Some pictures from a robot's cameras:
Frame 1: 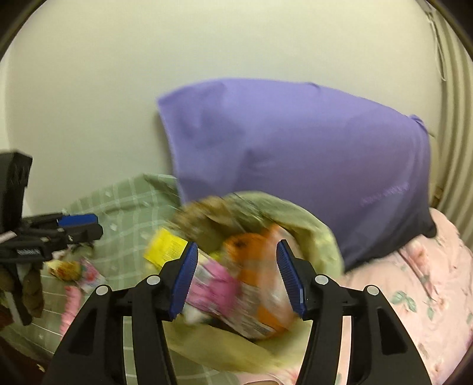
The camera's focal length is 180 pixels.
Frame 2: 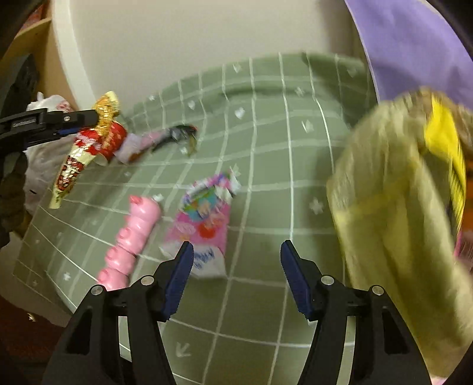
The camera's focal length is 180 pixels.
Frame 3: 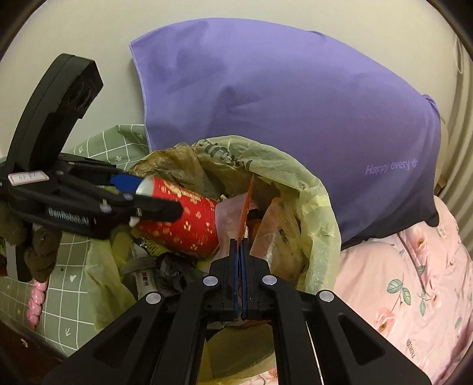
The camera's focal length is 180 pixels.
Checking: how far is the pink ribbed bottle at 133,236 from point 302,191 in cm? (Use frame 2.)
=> 17.7cm
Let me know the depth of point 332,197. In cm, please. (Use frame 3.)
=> 35.5cm
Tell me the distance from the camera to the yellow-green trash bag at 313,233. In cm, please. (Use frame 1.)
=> 16.7cm
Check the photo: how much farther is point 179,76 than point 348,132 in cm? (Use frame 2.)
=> 9.7cm
